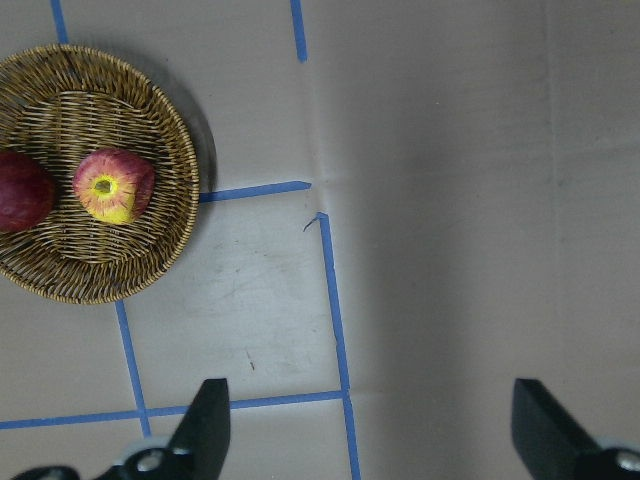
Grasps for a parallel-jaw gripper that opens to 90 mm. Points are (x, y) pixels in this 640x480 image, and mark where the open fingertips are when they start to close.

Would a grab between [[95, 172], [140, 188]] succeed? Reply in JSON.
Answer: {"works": false, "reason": "too_narrow"}

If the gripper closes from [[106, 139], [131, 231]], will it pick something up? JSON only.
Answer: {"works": true}

